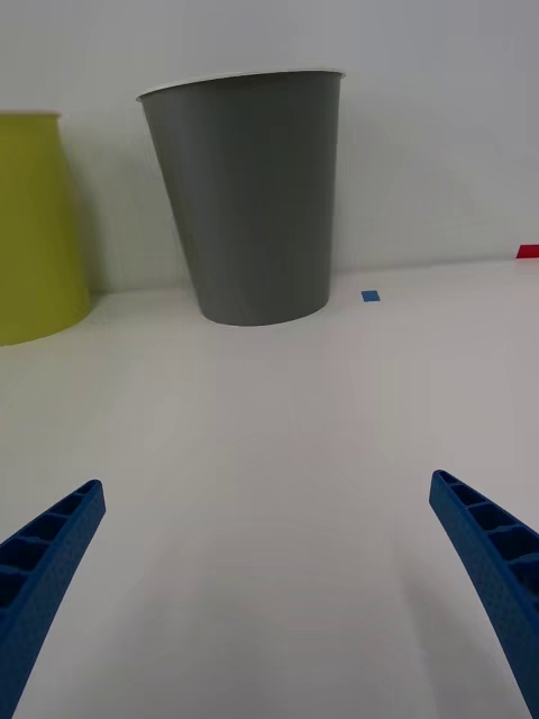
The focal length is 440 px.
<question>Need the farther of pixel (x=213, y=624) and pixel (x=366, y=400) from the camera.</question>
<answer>Pixel (x=366, y=400)</answer>
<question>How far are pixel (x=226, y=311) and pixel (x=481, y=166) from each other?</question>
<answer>38.2 centimeters</answer>
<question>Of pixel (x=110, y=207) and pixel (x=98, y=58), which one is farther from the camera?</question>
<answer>Pixel (x=110, y=207)</answer>
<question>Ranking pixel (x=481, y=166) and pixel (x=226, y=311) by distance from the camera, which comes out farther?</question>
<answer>Pixel (x=481, y=166)</answer>
